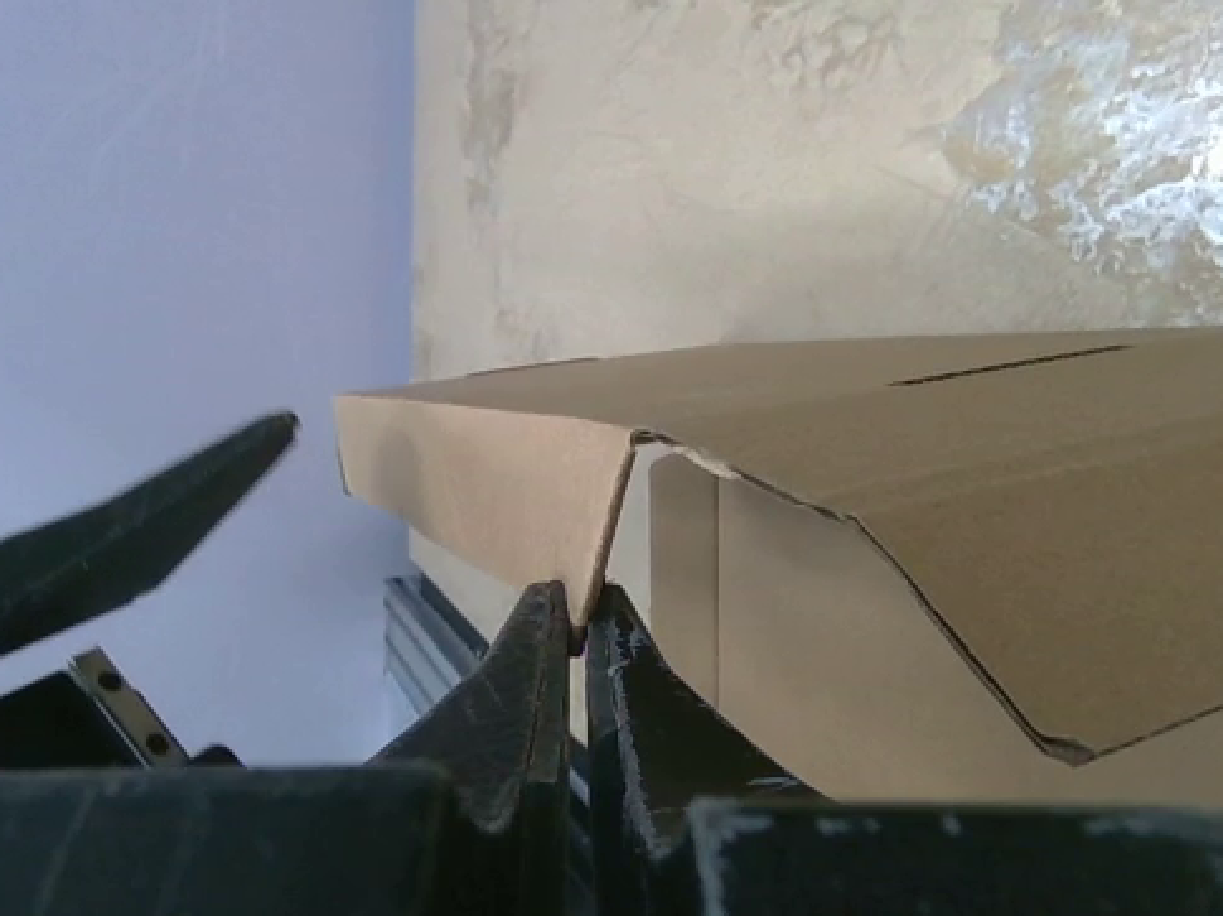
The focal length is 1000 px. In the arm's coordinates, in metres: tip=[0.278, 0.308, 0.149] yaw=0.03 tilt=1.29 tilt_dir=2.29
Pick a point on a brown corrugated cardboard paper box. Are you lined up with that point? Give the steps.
Brown corrugated cardboard paper box: pixel (1014, 566)
Going straight down, the gripper lands at: (1168, 555)
Error right in the picture ~ 0.064 m, after correcting for the viewing angle (in raw pixels, the point is left of the landing spot)
Error up in the picture ~ 0.011 m
Picture right, in the arm's axes = (cos(yaw), sin(yaw)) = (cos(0.03), sin(0.03)) = (1.000, 0.030)
Picture up, in the arm's axes = (-sin(yaw), cos(yaw)) = (-0.030, 1.000)
Move = error right * picture right + error up * picture up = 0.064 * (1.000, 0.030) + 0.011 * (-0.030, 1.000) = (0.064, 0.013) m
Goal = tip + move = (0.278, 0.308) + (0.064, 0.013) = (0.342, 0.321) m
Distance to move = sqrt(0.064**2 + 0.013**2) = 0.065 m
Lined up (within 0.02 m)? 0.065 >= 0.02, so no
